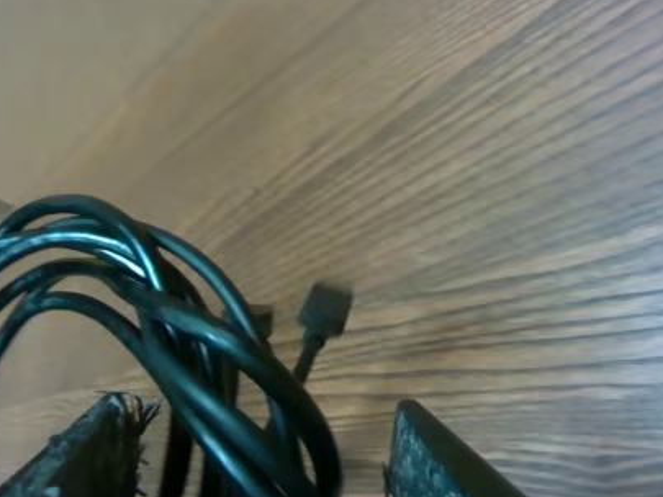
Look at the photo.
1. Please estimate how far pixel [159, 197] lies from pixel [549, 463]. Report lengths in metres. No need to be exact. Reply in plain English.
Roughly 0.40 m.
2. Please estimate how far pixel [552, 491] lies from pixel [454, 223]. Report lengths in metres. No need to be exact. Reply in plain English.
Roughly 0.11 m.
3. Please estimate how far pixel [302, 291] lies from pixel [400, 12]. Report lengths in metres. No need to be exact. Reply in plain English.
Roughly 0.18 m.
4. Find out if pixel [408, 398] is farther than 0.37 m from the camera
nope
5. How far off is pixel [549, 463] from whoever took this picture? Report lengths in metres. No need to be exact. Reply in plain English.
It's 0.20 m away.
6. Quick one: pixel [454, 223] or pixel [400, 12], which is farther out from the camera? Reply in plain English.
My answer is pixel [400, 12].
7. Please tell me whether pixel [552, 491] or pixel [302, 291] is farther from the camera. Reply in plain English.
Pixel [302, 291].
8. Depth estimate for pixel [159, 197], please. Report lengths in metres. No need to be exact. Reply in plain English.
The depth is 0.49 m.
